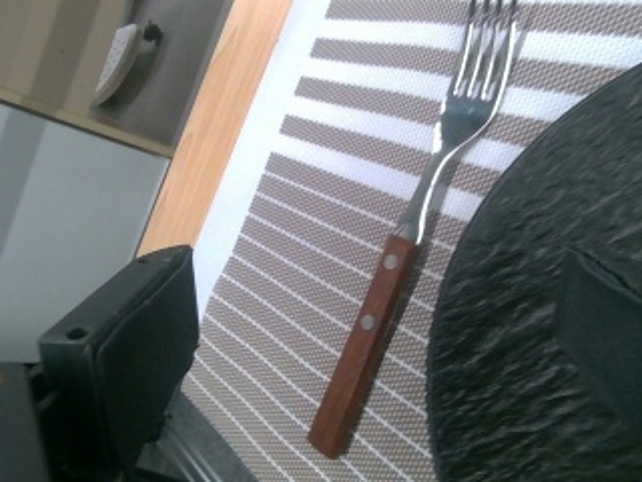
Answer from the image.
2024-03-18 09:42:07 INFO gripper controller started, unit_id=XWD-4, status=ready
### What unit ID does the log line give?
The unit ID in the log line is XWD-4.

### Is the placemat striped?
Yes, the placemat has stripes.

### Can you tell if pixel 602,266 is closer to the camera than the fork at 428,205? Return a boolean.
true

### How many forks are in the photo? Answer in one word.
One

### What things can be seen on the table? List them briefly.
Fork, striped placemat, dark round plate

